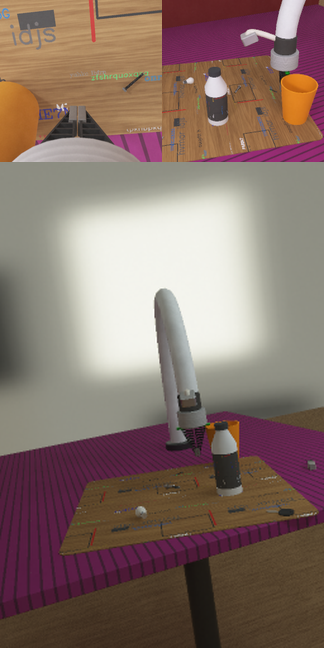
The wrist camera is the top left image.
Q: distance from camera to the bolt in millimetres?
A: 202 mm.
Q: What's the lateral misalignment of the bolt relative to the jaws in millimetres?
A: 54 mm to the right.
